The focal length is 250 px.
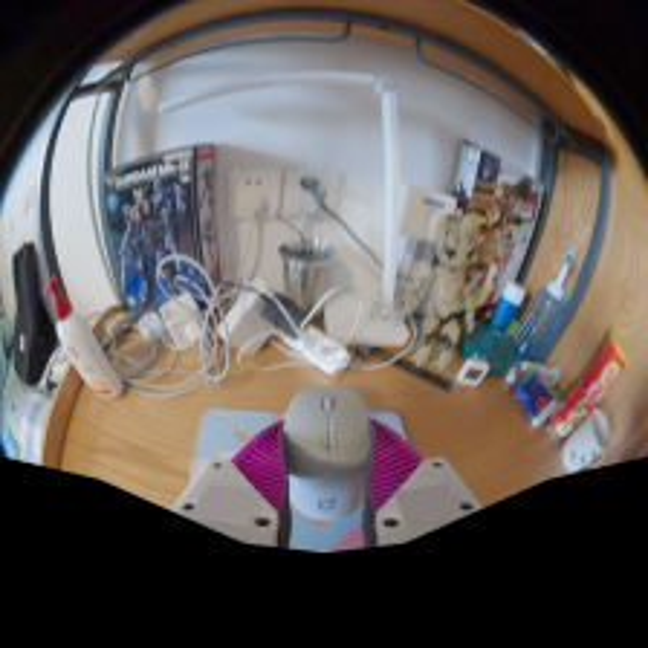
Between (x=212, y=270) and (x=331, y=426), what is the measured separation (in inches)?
15.00

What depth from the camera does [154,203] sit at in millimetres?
287

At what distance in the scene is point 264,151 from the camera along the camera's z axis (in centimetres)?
33.2

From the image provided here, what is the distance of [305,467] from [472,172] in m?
0.450

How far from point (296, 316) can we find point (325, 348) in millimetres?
63

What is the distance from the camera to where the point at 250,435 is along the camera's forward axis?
0.282 m

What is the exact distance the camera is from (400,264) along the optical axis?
467 millimetres

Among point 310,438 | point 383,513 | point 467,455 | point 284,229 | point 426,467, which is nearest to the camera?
point 383,513

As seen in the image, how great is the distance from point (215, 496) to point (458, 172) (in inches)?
20.44

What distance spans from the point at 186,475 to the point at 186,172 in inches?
15.69

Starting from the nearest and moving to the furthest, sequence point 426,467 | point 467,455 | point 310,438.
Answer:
1. point 426,467
2. point 310,438
3. point 467,455

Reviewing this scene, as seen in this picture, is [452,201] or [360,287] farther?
[360,287]

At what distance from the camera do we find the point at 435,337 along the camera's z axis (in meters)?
0.393

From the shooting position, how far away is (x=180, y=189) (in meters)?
0.283

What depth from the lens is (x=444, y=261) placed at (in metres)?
0.368

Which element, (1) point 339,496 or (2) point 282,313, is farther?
(2) point 282,313

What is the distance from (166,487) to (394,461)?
0.277m

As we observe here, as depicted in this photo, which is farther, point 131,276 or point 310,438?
point 131,276

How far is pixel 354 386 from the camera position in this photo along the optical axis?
363 mm

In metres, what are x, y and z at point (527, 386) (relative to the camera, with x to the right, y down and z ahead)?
(0.376, 0.116, 0.340)

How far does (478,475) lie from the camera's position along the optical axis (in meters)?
0.249

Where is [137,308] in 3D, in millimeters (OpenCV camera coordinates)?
(-375, -30, 403)

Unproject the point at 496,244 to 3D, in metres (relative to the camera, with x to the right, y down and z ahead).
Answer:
(0.324, -0.149, 0.379)
